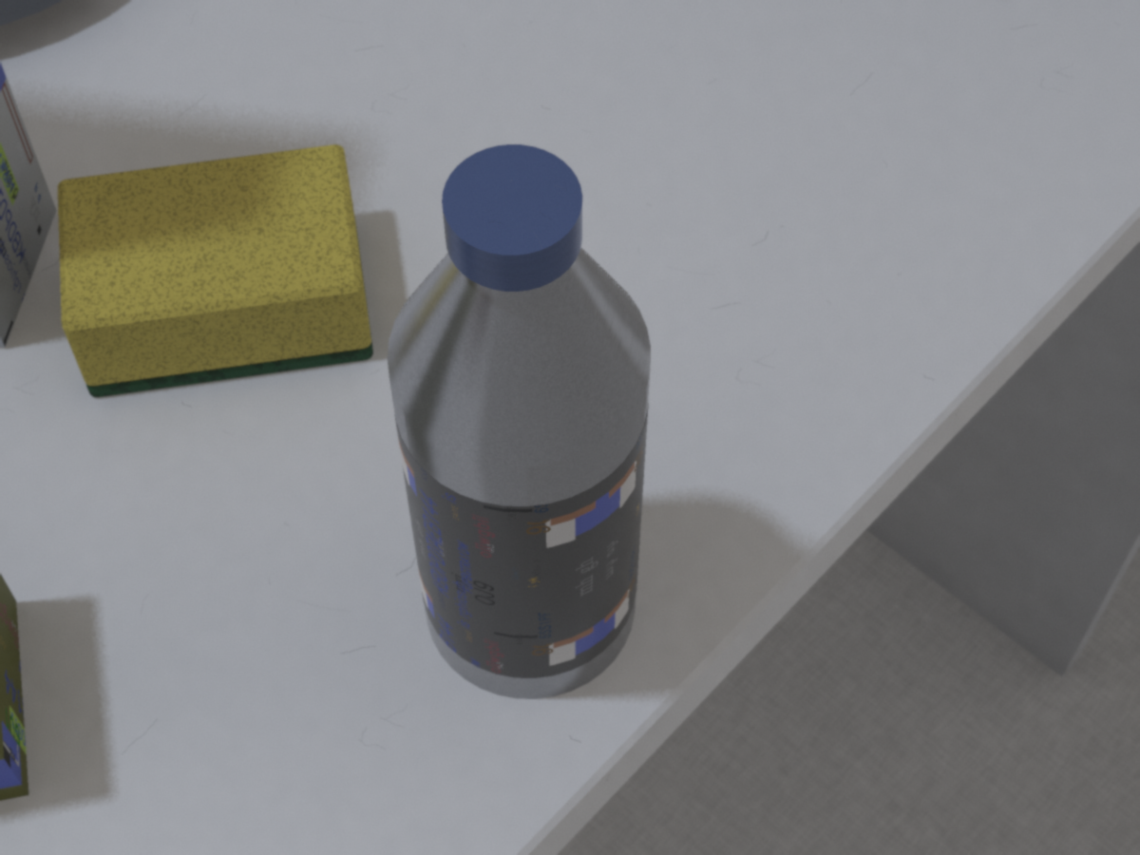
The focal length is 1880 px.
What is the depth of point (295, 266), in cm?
58.0
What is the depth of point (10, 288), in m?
0.611
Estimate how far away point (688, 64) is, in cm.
67.8
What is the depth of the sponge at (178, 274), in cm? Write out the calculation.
True size: about 9.2 cm
Edge pixels: (61, 291), (359, 250)
Size in pixels = sqrt((359 - 61)^2 + (291 - 250)^2) = 301 px
Distance from the camera = focal length * true size / size in pixels = 1880 * 9.2 / 301 = 57.5 cm
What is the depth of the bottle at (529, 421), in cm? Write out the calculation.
True size: about 6.0 cm
Edge pixels: (396, 421), (646, 421)
Size in pixels = 646 - 396 = 250 px
Distance from the camera = focal length * true size / size in pixels = 1880 * 6.0 / 250 = 45.1 cm
